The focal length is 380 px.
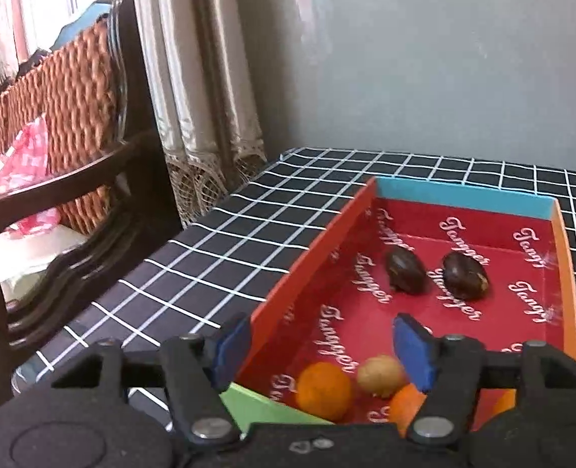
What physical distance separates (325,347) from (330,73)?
0.475m

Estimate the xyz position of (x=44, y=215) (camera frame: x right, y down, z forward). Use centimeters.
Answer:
(-65.1, -4.6, 84.6)

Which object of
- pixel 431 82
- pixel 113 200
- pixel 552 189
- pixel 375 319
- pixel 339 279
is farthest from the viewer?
pixel 113 200

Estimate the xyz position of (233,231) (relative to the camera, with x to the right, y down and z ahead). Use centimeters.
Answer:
(-6.1, -0.3, 41.1)

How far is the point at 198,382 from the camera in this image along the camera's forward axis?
7.7cm

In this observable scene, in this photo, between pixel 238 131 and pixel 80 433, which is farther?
pixel 238 131

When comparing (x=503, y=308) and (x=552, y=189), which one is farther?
(x=552, y=189)

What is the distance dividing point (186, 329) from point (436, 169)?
14.79 inches

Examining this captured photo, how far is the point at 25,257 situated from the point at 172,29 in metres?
0.547

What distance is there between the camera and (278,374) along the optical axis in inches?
8.66

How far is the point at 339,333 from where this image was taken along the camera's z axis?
0.251 m

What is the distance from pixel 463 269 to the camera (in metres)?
0.246

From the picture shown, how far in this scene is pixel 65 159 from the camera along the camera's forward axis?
810 mm

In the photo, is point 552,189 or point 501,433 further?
point 552,189

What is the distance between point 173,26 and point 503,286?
1.859 ft

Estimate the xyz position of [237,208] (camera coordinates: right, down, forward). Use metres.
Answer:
(-0.062, -0.031, 0.461)

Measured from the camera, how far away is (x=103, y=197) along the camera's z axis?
2.368 ft

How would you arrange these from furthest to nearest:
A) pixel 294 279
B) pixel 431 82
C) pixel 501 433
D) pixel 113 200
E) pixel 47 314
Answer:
pixel 113 200, pixel 47 314, pixel 431 82, pixel 294 279, pixel 501 433

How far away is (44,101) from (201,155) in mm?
701

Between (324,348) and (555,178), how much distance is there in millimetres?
388

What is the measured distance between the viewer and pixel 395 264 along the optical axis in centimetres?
26.5

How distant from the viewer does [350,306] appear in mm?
273

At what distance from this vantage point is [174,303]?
12.43 inches
